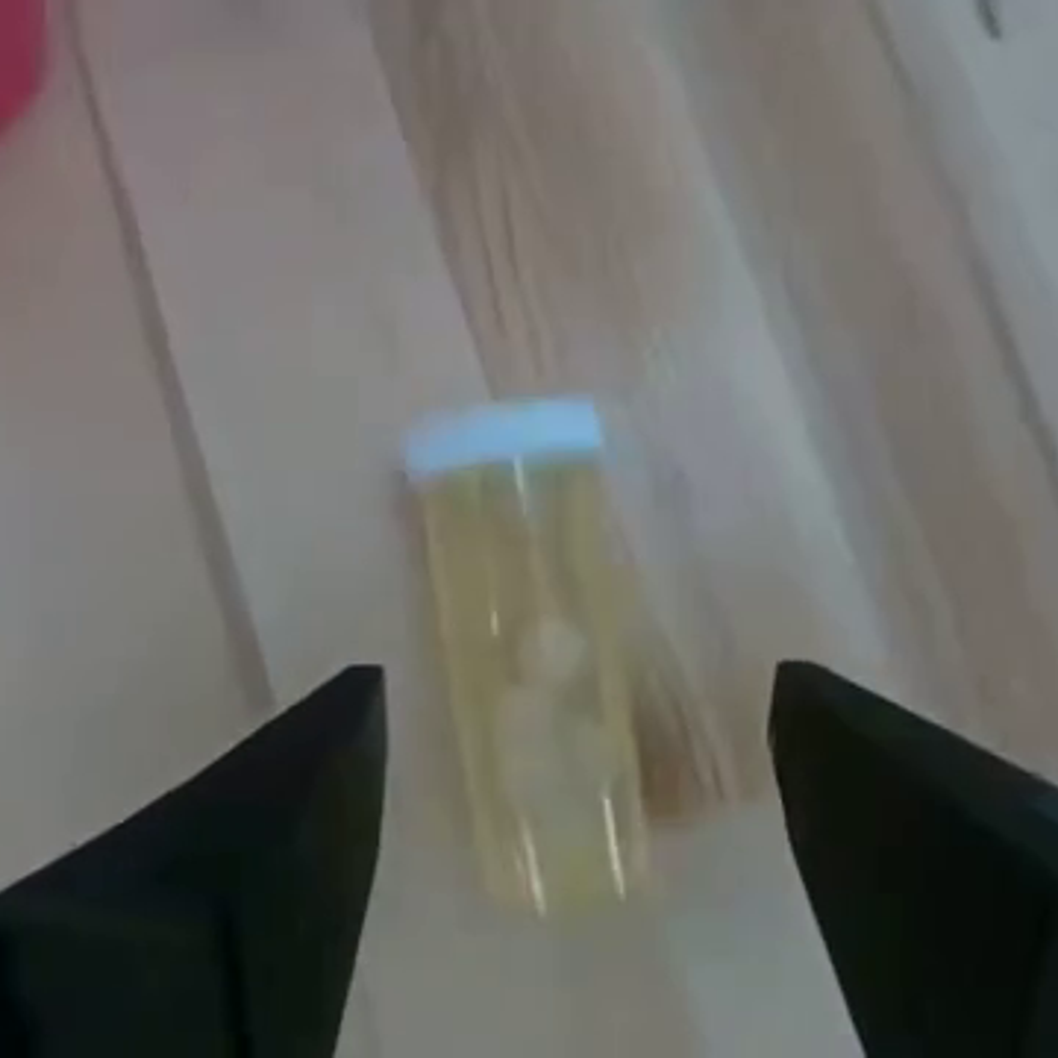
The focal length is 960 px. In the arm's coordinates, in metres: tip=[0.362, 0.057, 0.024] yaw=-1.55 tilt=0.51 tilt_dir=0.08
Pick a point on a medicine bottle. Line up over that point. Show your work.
Medicine bottle: pixel (536, 692)
Where the gripper would land: (534, 697)
Error right in the picture ≈ 0.000 m
Error up in the picture ≈ 0.001 m
Picture right, in the arm's axes = (cos(yaw), sin(yaw)) = (cos(-1.55), sin(-1.55)) = (0.021, -1.000)
Picture up, in the arm's axes = (-sin(yaw), cos(yaw)) = (1.000, 0.021)
Move = error right × picture right + error up × picture up = 0.000 × (0.021, -1.000) + 0.001 × (1.000, 0.021) = (0.001, 0.000) m
Target = tip + move = (0.362, 0.057) + (0.001, 0.000) = (0.363, 0.057) m
Distance to move = √(0.001² + 0.000²) = 0.001 m
Already lined up (within 0.02 m)? 0.001 < 0.02, so yes
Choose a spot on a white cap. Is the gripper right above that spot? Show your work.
White cap: pixel (504, 442)
Where the gripper would land: (534, 697)
Error right in the picture ≈ -0.004 m
Error up in the picture ≈ 0.037 m
Picture right, in the arm's axes = (cos(yaw), sin(yaw)) = (cos(-1.55), sin(-1.55)) = (0.021, -1.000)
Picture up, in the arm's axes = (-sin(yaw), cos(yaw)) = (1.000, 0.021)
Move = error right × picture right + error up × picture up = -0.004 × (0.021, -1.000) + 0.037 × (1.000, 0.021) = (0.037, 0.005) m
Target = tip + move = (0.362, 0.057) + (0.037, 0.005) = (0.399, 0.062) m
Distance to move = √(0.037² + 0.005²) = 0.037 m
Lined up (within 0.02 m)? 0.037 ≥ 0.02, so no
